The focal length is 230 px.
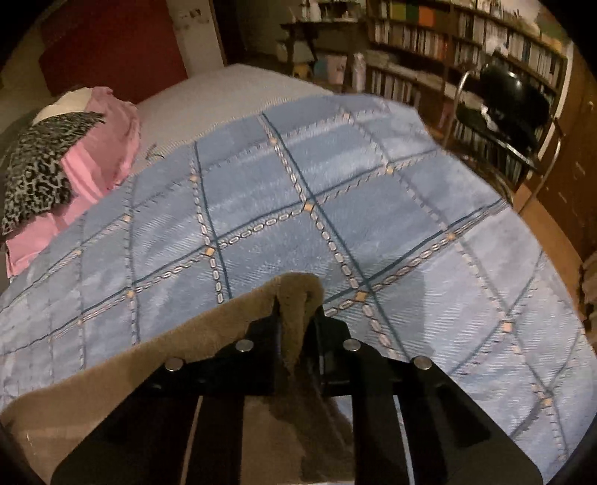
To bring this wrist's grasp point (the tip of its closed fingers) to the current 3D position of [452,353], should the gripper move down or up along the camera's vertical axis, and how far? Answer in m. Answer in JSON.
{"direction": "down", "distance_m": 0.063}

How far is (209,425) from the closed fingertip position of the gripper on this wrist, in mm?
93

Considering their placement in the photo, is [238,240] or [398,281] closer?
[398,281]

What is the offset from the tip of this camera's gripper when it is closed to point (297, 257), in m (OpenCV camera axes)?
(0.002, -0.025, 0.107)

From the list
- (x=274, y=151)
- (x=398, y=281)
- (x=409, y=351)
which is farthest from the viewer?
(x=274, y=151)

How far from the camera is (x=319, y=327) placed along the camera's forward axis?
8.2cm

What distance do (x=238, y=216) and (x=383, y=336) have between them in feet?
0.681

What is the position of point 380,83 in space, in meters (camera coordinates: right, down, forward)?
(0.802, -1.515, 1.647)

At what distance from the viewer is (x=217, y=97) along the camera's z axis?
107.4cm

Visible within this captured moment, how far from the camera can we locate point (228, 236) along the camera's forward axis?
0.262m

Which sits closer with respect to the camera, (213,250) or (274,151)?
(213,250)

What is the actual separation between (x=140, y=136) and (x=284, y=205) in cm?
124.6

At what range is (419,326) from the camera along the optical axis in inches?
7.11

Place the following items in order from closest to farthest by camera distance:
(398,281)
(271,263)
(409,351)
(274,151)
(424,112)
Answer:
(409,351)
(398,281)
(271,263)
(274,151)
(424,112)

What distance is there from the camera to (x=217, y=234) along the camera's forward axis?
0.264 meters

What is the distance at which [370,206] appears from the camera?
0.846 ft

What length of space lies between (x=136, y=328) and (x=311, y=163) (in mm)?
310

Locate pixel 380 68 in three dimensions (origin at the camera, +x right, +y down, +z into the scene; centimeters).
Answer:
(76.7, -157.5, 148.8)

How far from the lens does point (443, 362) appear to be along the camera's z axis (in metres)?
0.157

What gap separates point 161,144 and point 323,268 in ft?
3.262

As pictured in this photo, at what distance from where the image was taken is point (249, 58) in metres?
3.035

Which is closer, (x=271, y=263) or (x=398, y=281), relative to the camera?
(x=398, y=281)

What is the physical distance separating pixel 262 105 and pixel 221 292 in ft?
3.120

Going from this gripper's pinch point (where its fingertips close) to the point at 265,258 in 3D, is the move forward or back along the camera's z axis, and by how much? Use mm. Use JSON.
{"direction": "forward", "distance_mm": 111}

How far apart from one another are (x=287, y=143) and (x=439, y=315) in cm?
30.0

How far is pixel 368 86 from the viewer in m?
1.789

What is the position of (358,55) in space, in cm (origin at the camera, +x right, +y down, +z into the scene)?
(59.0, -175.2, 151.2)
